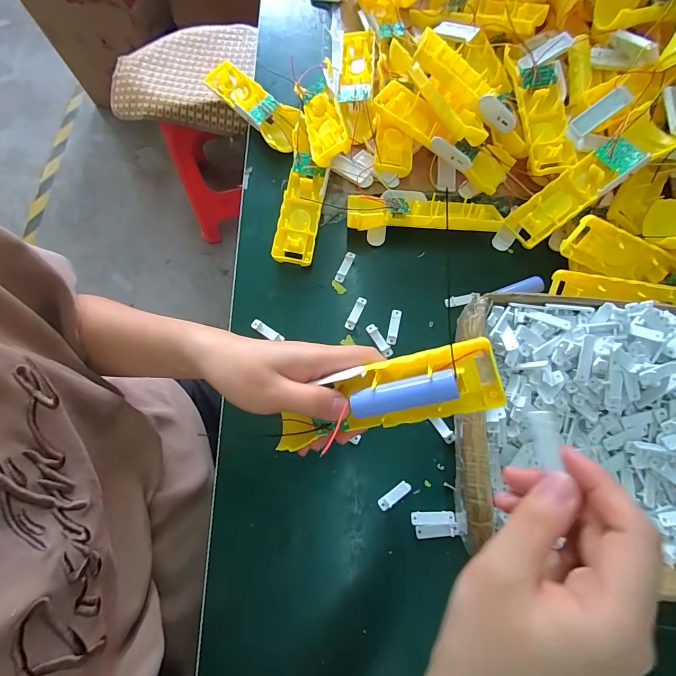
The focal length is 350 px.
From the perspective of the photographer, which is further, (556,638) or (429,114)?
(429,114)

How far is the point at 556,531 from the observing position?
0.510ft

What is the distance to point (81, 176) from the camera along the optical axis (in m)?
1.32

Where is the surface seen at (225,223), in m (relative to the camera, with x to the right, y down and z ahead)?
(-0.360, -0.369, 1.135)

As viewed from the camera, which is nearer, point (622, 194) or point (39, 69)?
point (622, 194)

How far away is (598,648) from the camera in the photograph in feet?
0.42

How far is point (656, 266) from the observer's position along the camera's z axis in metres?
0.34

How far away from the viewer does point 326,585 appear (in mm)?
300

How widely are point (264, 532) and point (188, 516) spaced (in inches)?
3.91

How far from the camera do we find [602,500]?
151 mm

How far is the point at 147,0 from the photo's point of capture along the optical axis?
1.11 m

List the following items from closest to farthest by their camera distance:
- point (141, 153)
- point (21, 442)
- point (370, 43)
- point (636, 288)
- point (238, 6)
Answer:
1. point (21, 442)
2. point (636, 288)
3. point (370, 43)
4. point (238, 6)
5. point (141, 153)

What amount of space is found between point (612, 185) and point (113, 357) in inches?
19.19

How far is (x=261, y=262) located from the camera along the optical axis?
1.248ft

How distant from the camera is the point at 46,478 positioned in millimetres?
231

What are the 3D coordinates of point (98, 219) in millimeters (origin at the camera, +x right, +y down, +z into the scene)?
(-840, -418, 1244)

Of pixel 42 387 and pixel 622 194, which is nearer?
pixel 42 387

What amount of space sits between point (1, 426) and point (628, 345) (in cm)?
43.4

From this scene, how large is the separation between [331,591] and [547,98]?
0.53m

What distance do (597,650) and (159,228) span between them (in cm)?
139.9

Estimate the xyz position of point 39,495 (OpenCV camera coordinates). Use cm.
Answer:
(-18.5, 9.7, 22.5)

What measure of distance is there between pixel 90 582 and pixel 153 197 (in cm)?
132.6

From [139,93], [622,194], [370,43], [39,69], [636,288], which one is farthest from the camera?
[39,69]
